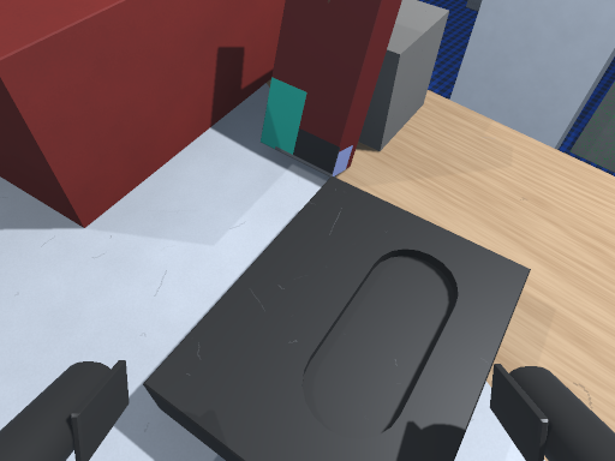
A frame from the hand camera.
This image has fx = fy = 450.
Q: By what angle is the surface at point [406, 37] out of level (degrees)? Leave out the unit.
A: 1
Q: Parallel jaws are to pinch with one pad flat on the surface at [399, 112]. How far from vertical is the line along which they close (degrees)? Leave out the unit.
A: 90
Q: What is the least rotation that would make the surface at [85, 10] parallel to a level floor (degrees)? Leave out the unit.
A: 2
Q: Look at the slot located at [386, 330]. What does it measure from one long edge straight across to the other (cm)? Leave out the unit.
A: 3.1
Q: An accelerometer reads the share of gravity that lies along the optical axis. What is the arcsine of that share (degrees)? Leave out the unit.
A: 51
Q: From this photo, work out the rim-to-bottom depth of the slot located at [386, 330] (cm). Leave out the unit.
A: 0.4
